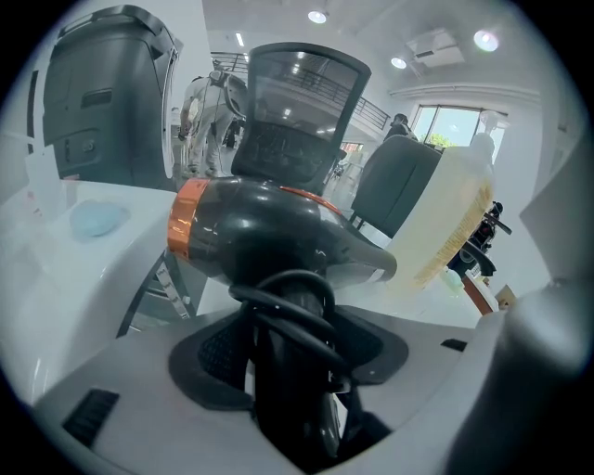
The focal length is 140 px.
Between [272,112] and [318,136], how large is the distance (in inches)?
9.04

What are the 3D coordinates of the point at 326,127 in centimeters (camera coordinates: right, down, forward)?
(11.8, -44.0, 46.6)

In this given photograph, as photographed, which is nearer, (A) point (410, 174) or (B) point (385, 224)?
(A) point (410, 174)

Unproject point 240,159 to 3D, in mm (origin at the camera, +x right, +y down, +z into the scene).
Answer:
(-268, -379, 593)

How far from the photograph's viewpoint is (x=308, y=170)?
594 mm

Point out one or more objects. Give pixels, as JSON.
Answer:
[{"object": "cord-wrapped handle", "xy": [277, 391]}]

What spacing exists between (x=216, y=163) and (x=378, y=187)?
1.81m

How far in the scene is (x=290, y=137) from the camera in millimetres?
538

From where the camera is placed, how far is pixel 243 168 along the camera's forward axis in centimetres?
60.4

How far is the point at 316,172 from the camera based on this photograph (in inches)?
23.59

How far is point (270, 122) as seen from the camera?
51.5 centimetres

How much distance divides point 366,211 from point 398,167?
9.87 inches

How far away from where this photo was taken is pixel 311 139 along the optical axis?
0.52 meters

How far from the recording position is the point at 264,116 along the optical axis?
0.50 m

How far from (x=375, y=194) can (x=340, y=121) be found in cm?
34.4

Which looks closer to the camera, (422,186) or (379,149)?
(422,186)

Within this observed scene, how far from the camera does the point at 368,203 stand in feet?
2.01

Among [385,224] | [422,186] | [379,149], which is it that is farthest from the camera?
[385,224]
